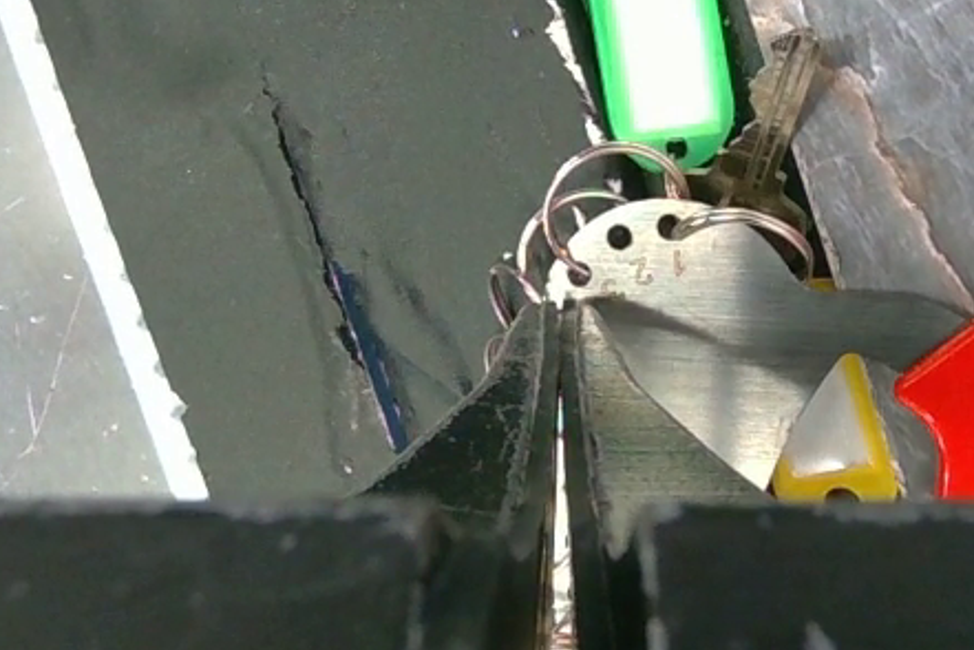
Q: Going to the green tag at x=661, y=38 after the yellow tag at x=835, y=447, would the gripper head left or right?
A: left
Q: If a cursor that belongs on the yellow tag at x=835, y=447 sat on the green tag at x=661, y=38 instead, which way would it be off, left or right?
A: left
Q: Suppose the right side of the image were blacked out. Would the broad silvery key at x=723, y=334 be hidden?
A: yes
